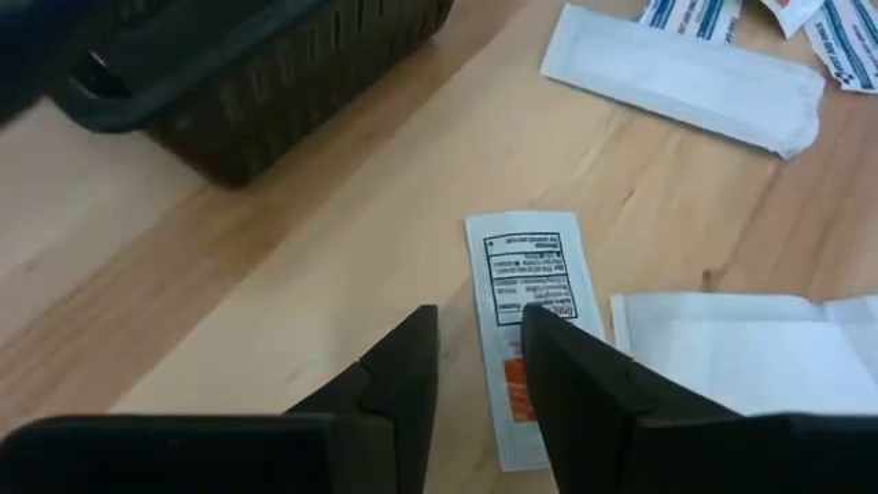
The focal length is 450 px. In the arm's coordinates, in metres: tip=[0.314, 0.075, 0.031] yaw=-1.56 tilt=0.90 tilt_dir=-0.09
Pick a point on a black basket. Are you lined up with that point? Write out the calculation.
Black basket: pixel (254, 77)
Where the gripper would land if lowered vertically: (479, 334)
Gap right in the picture ≈ -0.053 m
Gap up in the picture ≈ 0.032 m
Picture right, in the arm's axes = (cos(yaw), sin(yaw)) = (cos(-1.56), sin(-1.56)) = (0.011, -1.000)
Picture up, in the arm's axes = (-sin(yaw), cos(yaw)) = (1.000, 0.011)
Move = gap right · picture right + gap up · picture up = -0.053 · (0.011, -1.000) + 0.032 · (1.000, 0.011) = (0.031, 0.053) m
Target = tip + move = (0.314, 0.075) + (0.031, 0.053) = (0.345, 0.128) m
Length of the move = √(0.031² + 0.053²) = 0.061 m
Lined up (within 0.02 m)? 0.061 ≥ 0.02, so no
